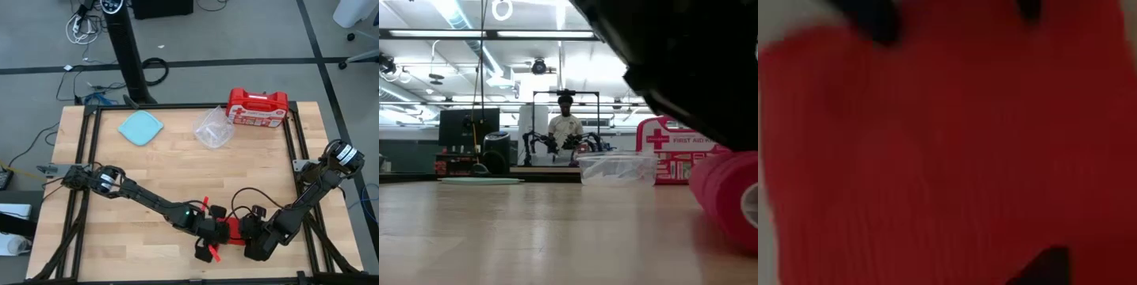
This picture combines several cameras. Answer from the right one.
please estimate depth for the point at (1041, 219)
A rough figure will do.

I'd estimate 13 centimetres.

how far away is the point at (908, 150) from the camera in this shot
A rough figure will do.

15 centimetres, roughly.

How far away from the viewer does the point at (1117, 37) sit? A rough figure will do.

Somewhere near 14 centimetres.

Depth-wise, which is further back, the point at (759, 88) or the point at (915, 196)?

The farther one is the point at (759, 88).

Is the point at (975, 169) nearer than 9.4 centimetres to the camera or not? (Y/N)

N

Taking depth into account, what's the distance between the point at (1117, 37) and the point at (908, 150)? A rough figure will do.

Somewhere around 6 centimetres.

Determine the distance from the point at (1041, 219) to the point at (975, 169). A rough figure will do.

It's about 2 centimetres.

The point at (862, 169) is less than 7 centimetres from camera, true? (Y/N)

N

